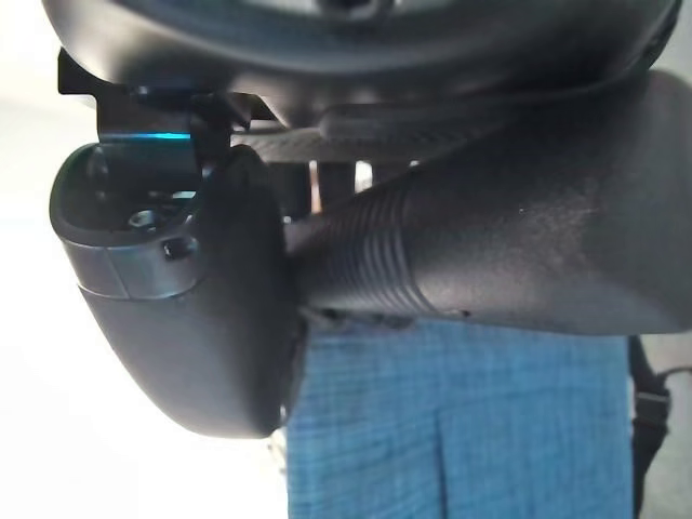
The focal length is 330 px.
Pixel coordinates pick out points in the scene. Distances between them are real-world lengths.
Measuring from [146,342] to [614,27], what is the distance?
0.295ft

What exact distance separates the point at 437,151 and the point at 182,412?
0.286ft

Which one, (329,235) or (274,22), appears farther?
(329,235)

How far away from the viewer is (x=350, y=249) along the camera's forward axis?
7.0cm

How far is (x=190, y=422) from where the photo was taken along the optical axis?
8.3 centimetres

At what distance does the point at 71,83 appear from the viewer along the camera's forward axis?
54mm

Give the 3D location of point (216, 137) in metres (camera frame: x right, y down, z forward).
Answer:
(-0.024, -0.024, 0.060)

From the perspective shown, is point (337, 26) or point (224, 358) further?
point (224, 358)

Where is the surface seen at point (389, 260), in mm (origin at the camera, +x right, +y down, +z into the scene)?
(9, -2, 63)

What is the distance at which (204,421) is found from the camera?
0.08 metres

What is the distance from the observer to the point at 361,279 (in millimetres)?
69

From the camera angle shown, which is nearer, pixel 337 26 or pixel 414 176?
pixel 337 26

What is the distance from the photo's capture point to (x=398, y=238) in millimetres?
62

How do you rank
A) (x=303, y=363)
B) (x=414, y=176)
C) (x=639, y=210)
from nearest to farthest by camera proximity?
(x=639, y=210) < (x=414, y=176) < (x=303, y=363)

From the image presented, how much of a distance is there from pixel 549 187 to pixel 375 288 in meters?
0.04

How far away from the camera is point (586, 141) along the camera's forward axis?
0.144 feet

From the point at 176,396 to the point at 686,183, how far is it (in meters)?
0.10

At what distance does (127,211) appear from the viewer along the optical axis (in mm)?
61

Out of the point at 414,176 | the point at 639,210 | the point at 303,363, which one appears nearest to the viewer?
the point at 639,210

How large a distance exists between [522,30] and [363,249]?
41 mm

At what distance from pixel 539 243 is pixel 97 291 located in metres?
0.07

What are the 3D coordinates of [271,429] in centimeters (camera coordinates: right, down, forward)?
(-2.0, 4.3, 8.9)

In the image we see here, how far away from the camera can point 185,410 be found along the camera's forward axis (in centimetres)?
8.0
